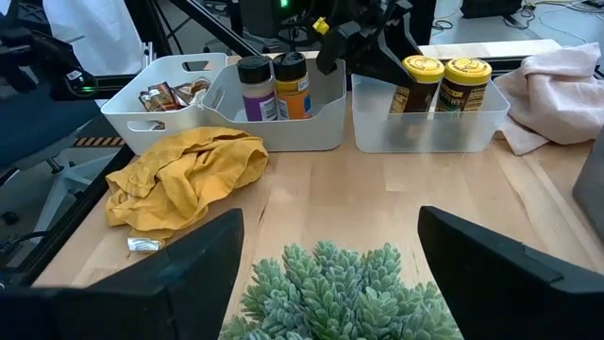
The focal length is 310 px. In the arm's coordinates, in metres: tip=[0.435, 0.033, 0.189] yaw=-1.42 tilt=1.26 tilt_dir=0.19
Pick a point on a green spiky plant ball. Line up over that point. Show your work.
Green spiky plant ball: at (338, 297)
Spot straight below the gripper: (334, 299)
Error right in the picture ≈ 0.002 m
Error up in the picture ≈ 0.002 m
Picture right, in the arm's axes = (cos(yaw), sin(yaw)) = (cos(-1.42), sin(-1.42)) = (0.150, -0.989)
Picture up, in the arm's axes = (-sin(yaw), cos(yaw)) = (0.989, 0.150)
Move = error right · picture right + error up · picture up = 0.002 · (0.150, -0.989) + 0.002 · (0.989, 0.150) = (0.002, -0.002) m
New position = tip + move = (0.435, 0.033) + (0.002, -0.002) = (0.437, 0.031) m
Distance to move = √(0.002² + (-0.002)²) = 0.003 m
Lined up before the move (within 0.02 m)? 0.003 < 0.02, so yes
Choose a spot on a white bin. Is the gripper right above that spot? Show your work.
White bin: at (427, 131)
Spot straight below the gripper: (334, 299)
Error right in the picture ≈ 0.134 m
Error up in the picture ≈ 0.257 m
Picture right, in the arm's axes = (cos(yaw), sin(yaw)) = (cos(-1.42), sin(-1.42)) = (0.150, -0.989)
Picture up, in the arm's axes = (-sin(yaw), cos(yaw)) = (0.989, 0.150)
Move = error right · picture right + error up · picture up = 0.134 · (0.150, -0.989) + 0.257 · (0.989, 0.150) = (0.274, -0.094) m
New position = tip + move = (0.435, 0.033) + (0.274, -0.094) = (0.709, -0.061) m
Distance to move = √(0.274² + (-0.094)²) = 0.290 m
Lined up (within 0.02 m)? 0.290 ≥ 0.02, so no
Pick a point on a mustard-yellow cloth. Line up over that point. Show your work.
Mustard-yellow cloth: at (206, 161)
Spot straight below the gripper: (334, 299)
Error right in the picture ≈ -0.138 m
Error up in the picture ≈ 0.222 m
Picture right, in the arm's axes = (cos(yaw), sin(yaw)) = (cos(-1.42), sin(-1.42)) = (0.150, -0.989)
Picture up, in the arm's axes = (-sin(yaw), cos(yaw)) = (0.989, 0.150)
Move = error right · picture right + error up · picture up = -0.138 · (0.150, -0.989) + 0.222 · (0.989, 0.150) = (0.199, 0.170) m
New position = tip + move = (0.435, 0.033) + (0.199, 0.170) = (0.634, 0.203) m
Distance to move = √(0.199² + 0.170²) = 0.262 m
Lined up before the move (within 0.02 m)? 0.262 ≥ 0.02, so no
